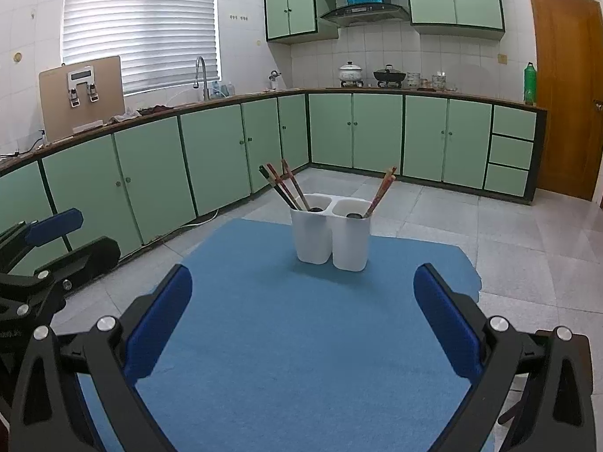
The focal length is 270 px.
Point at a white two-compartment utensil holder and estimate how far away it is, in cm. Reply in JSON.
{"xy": [325, 233], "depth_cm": 49.8}
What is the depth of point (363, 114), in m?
2.245
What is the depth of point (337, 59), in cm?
271.3
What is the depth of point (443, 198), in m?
1.903
